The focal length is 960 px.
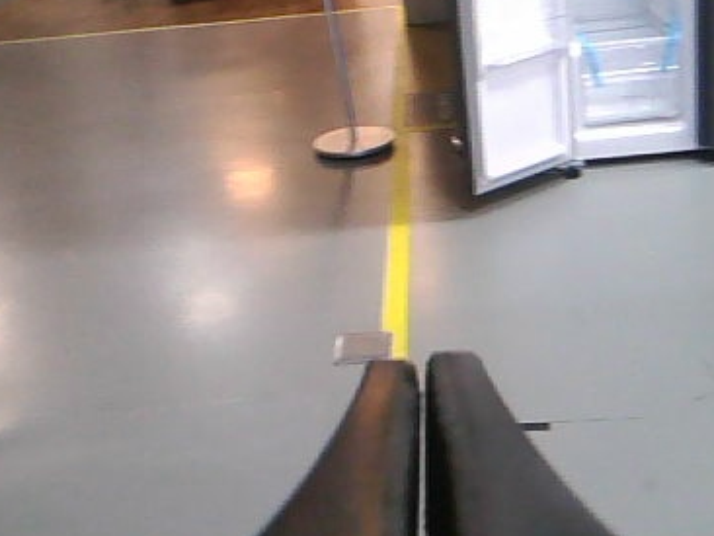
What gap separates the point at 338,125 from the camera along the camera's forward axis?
3.453 metres

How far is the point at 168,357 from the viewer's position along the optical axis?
204.7 cm

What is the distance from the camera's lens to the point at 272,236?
8.418 feet

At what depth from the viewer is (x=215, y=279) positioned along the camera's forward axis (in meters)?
2.372

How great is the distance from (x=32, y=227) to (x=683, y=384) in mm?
1941

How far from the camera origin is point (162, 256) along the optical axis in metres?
2.546

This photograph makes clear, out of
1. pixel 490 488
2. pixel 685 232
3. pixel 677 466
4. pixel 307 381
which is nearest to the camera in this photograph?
pixel 490 488

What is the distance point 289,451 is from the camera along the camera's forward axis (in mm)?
1687

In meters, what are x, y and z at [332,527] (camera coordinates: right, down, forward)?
(-0.002, 0.021, 0.082)

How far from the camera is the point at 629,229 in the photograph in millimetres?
2325

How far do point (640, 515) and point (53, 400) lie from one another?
115.1 centimetres

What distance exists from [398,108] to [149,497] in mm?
2185

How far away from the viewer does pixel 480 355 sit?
187.5 cm

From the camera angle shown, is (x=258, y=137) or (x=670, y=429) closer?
(x=670, y=429)

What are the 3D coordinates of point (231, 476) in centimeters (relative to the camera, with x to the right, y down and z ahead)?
(-21.0, 34.9, 169.1)

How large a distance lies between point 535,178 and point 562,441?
1.238 metres

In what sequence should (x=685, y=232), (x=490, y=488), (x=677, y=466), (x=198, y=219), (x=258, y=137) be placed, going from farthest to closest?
(x=258, y=137) → (x=198, y=219) → (x=685, y=232) → (x=677, y=466) → (x=490, y=488)

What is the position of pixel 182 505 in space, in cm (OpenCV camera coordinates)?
(-28.2, 38.4, 164.6)

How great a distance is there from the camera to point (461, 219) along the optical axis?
2.511 meters

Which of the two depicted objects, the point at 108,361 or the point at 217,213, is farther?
the point at 217,213

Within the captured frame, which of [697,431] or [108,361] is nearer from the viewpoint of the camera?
[697,431]

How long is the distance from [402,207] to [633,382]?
1.044 metres

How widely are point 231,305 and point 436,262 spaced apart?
48.5 cm
